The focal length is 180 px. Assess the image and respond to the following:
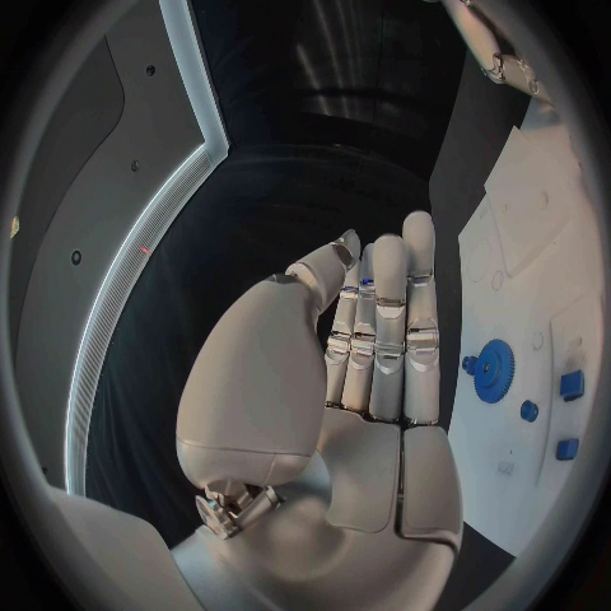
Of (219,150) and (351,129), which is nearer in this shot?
(351,129)

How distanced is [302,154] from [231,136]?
0.779m

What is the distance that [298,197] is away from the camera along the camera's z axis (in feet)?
2.537

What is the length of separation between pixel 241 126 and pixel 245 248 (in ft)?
3.355

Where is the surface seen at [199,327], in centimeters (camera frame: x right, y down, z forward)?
(-45.2, 7.0, 63.6)

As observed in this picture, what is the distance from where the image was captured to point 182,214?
0.988 meters

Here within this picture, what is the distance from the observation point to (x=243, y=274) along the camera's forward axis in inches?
26.62

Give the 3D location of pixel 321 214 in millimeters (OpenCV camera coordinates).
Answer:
(58, -318, 706)

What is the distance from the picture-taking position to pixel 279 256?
67.1 centimetres

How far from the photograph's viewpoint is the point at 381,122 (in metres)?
0.668

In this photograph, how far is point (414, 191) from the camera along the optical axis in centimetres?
66.4

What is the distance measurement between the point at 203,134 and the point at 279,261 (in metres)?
1.215

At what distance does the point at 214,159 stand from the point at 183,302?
103.8 centimetres

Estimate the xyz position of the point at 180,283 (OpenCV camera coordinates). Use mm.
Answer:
(-658, -97, 747)

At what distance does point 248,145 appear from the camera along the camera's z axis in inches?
45.09

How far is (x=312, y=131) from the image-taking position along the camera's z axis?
0.889 meters

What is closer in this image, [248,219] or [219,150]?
[248,219]

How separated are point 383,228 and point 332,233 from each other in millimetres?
206

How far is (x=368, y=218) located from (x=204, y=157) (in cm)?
130.4

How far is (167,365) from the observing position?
23.96 inches

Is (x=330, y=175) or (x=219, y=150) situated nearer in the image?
(x=330, y=175)
